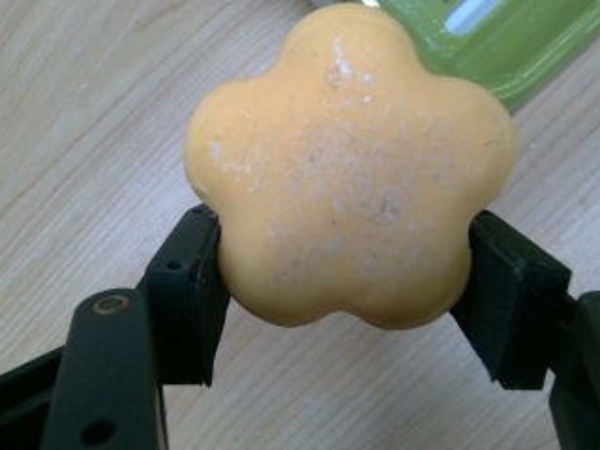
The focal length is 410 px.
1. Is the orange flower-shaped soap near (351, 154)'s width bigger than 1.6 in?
yes
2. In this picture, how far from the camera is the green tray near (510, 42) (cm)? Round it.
approx. 14 cm
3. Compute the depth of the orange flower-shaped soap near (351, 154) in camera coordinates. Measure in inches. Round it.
approx. 3 in
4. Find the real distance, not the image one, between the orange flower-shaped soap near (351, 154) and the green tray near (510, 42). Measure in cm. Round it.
approx. 10 cm
